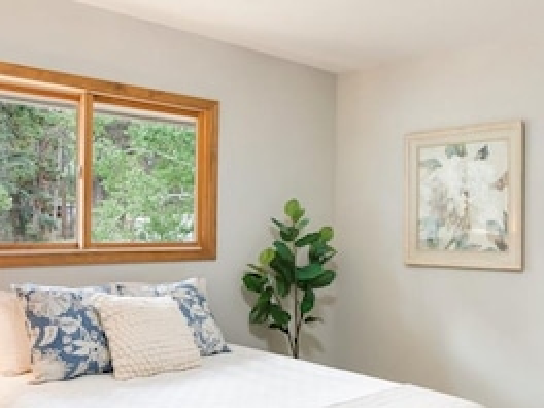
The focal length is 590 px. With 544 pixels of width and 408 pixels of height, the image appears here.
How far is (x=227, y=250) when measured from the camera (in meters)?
4.00

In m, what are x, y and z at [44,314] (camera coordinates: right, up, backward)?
(-0.98, -0.50, -2.86)

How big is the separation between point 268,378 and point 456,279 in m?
1.61

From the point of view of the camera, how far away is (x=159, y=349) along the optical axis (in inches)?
114

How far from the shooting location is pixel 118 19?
3592 millimetres

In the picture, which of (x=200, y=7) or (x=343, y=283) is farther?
(x=343, y=283)

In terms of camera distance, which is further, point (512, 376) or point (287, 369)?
point (512, 376)

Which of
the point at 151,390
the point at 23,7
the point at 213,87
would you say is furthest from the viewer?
the point at 213,87

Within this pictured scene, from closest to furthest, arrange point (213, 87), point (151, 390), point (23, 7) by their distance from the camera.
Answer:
point (151, 390) → point (23, 7) → point (213, 87)

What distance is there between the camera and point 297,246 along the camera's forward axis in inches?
162

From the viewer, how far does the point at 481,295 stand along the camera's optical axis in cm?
358

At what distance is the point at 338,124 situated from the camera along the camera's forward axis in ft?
15.1

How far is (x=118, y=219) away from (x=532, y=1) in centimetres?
263

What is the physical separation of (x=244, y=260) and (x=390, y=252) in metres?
1.03

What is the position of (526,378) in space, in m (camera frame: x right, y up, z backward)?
(1.54, -1.05, -3.31)

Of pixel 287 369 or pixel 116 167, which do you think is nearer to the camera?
pixel 287 369

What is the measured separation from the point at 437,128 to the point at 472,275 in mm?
1010

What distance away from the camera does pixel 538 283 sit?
3286 millimetres

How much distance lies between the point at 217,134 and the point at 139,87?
1.83 feet

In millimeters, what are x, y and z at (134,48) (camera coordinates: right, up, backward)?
(-751, 893, -3650)

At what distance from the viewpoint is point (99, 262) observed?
3.52 meters

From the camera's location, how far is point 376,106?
14.1 feet

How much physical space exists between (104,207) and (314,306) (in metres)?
1.58
